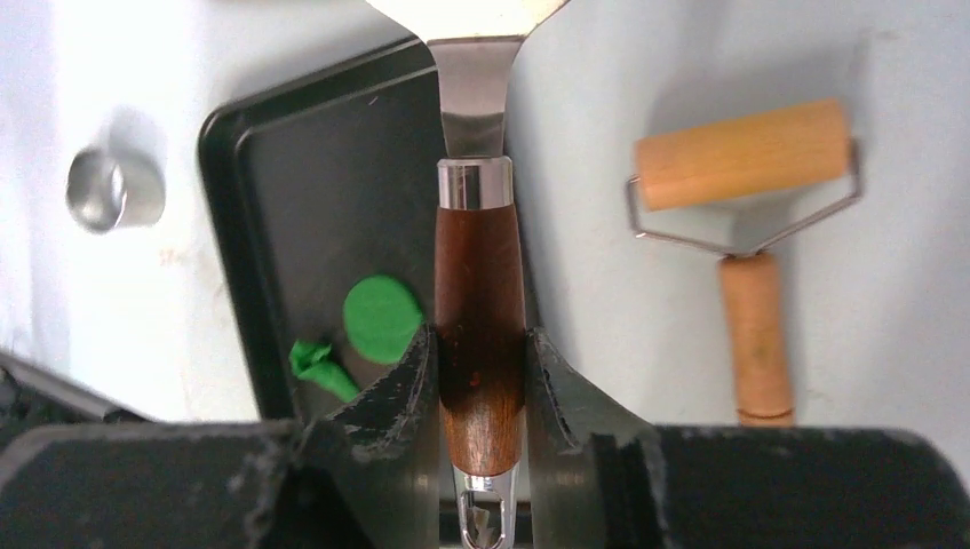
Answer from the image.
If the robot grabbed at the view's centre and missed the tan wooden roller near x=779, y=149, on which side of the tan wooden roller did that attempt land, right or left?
Left.
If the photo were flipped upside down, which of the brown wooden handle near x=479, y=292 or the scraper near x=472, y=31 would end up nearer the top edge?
The brown wooden handle.
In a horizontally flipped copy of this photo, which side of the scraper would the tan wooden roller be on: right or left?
Left.
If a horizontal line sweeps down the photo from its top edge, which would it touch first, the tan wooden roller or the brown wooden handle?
The tan wooden roller.
